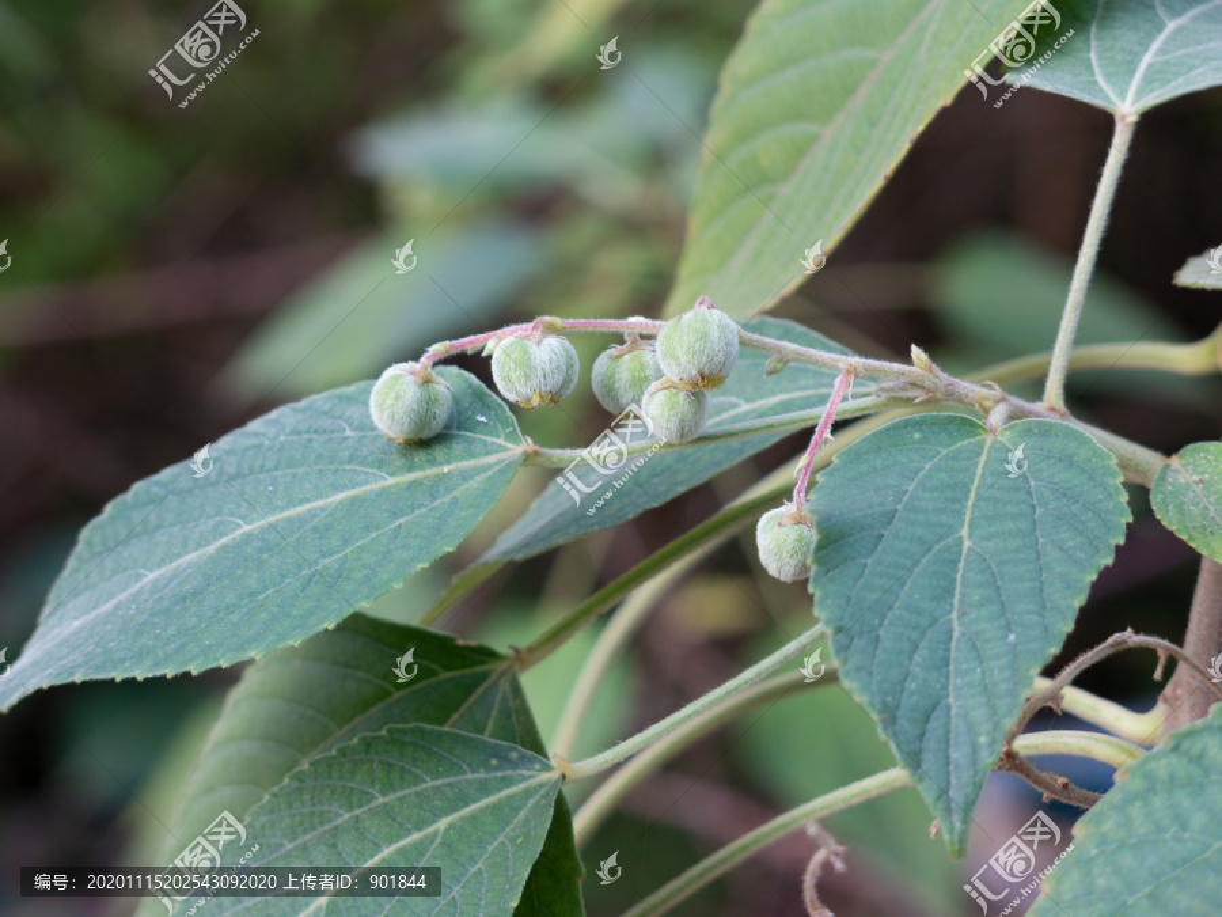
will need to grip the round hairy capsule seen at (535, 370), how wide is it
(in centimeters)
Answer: 1.0
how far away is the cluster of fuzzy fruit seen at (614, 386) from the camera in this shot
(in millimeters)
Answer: 172
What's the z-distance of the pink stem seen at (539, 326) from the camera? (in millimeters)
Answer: 169
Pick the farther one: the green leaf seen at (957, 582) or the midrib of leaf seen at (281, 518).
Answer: midrib of leaf
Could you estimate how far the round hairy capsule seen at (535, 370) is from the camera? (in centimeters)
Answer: 16.7
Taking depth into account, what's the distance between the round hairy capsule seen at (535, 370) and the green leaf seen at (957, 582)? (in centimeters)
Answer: 5.4
